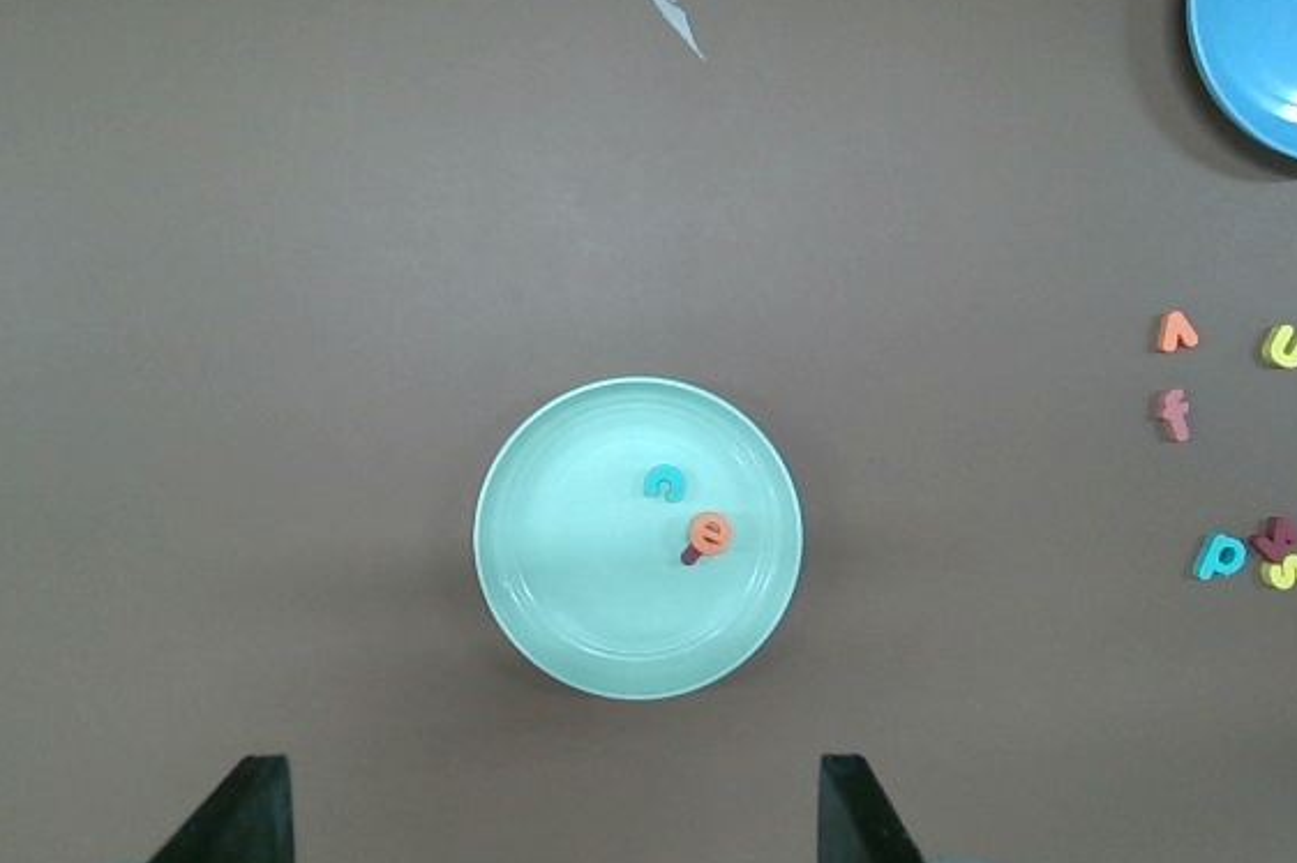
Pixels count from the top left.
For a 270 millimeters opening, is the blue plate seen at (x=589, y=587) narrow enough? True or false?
true
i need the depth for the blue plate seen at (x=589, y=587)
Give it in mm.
559 millimeters
